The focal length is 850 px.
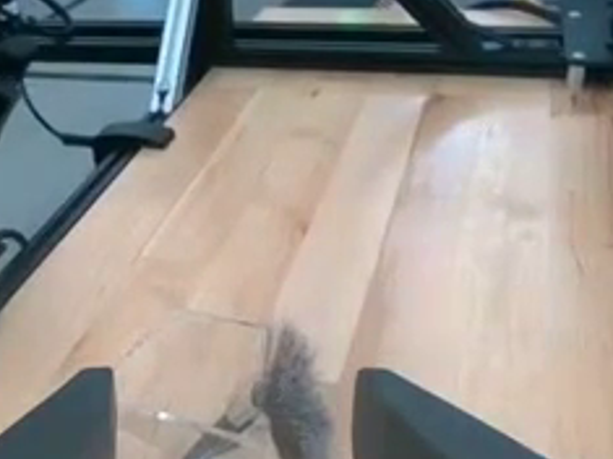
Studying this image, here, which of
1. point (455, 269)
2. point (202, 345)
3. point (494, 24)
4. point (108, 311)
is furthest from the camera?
point (494, 24)

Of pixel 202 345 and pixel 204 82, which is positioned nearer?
pixel 202 345

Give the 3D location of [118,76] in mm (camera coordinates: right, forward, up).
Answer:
(-187, 822, 150)

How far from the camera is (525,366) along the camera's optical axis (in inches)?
16.50

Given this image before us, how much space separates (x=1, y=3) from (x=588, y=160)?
0.56 m

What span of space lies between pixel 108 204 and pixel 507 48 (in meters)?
0.37

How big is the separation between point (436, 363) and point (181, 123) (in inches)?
13.28

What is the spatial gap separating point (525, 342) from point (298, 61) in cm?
40.9

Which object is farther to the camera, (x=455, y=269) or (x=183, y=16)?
(x=183, y=16)

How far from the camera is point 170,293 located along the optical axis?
0.47 m

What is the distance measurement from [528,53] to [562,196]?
213mm

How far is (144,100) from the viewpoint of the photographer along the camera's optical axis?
788 millimetres

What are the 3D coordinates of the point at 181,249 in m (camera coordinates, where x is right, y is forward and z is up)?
(-0.078, 0.513, -0.012)

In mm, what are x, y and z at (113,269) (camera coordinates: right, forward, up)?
(-116, 494, -24)

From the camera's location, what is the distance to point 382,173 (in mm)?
594

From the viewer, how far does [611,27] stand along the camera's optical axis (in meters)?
0.73

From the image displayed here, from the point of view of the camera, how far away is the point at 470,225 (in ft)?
1.74

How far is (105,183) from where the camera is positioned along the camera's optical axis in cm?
58.8

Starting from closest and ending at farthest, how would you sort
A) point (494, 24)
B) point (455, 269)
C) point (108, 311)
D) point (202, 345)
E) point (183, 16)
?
point (202, 345), point (108, 311), point (455, 269), point (183, 16), point (494, 24)

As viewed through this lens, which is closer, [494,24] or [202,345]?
[202,345]

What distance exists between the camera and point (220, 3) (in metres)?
0.76

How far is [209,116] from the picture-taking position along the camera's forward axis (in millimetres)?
690

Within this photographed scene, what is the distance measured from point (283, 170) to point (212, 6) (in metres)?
0.23
